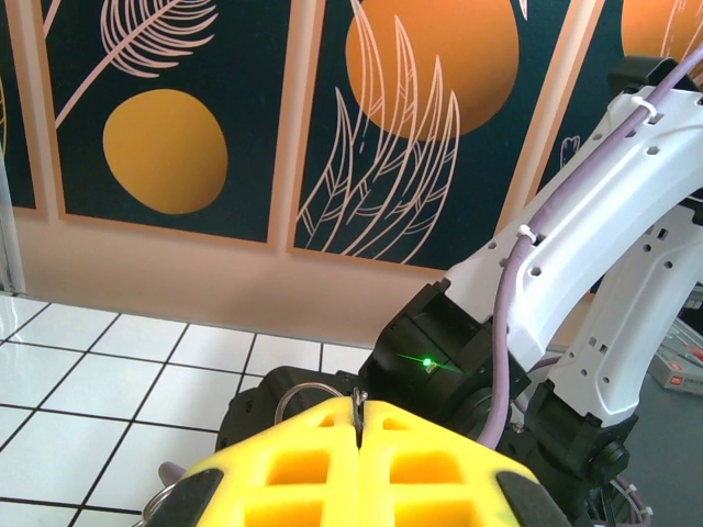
### Check which of pixel (424, 216) and pixel (615, 459) is farther from the camera.
pixel (424, 216)

### How far does the camera sit from pixel (432, 310)?
270 millimetres

### hey which is further back, pixel (97, 94) or pixel (159, 480)
pixel (97, 94)

### How far back from the lens is pixel (294, 328)?
751 millimetres

### So how far away from us is pixel (510, 328) in this picture?
235 millimetres

### Quick check: how far is pixel (424, 216) from pixel (294, 328)?
290 millimetres

### How far do you reckon pixel (432, 310) is from pixel (615, 459)?
261 millimetres

